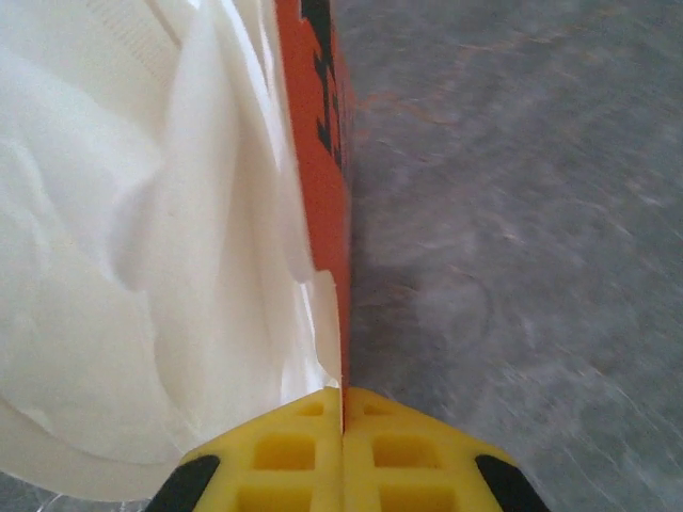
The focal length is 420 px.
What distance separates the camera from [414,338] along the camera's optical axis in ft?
0.571

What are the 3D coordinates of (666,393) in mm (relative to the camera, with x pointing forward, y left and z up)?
(164, -127, -56)

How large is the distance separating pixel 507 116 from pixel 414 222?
0.061m

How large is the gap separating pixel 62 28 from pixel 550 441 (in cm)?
27.5

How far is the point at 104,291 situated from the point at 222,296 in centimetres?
5.6

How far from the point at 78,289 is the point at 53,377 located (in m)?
0.037

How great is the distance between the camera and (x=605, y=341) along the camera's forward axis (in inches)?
6.59

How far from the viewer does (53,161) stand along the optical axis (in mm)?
181

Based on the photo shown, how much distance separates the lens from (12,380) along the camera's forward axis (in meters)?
0.169

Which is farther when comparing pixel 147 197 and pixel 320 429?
pixel 147 197

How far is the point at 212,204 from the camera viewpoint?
6.60 inches

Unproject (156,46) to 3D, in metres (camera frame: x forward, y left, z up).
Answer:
(0.181, 0.083, 0.090)

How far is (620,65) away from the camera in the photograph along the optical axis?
0.576ft

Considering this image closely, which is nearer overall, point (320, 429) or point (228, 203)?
point (320, 429)

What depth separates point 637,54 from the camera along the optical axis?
0.175 m

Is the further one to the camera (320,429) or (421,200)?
(421,200)

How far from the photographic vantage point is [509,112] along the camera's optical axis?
17.8cm
